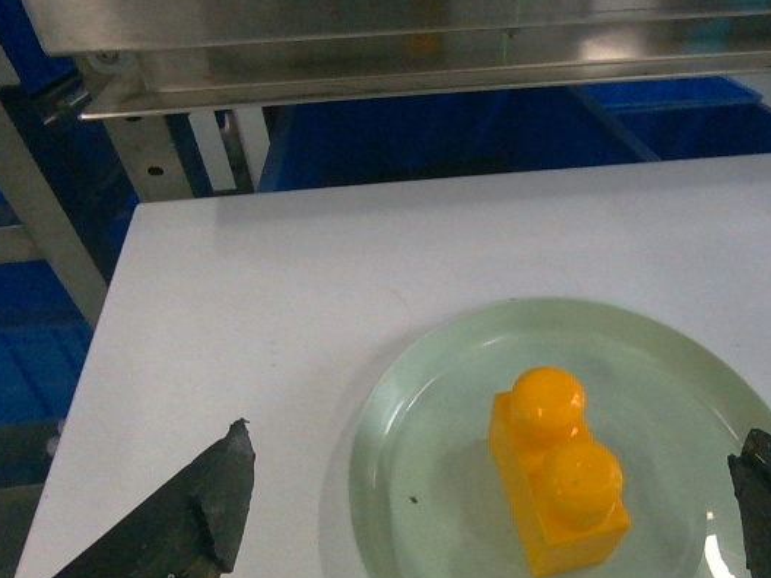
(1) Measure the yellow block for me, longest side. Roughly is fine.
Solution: It's about 7 cm long.
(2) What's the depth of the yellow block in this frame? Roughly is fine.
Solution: Maybe 19 cm.
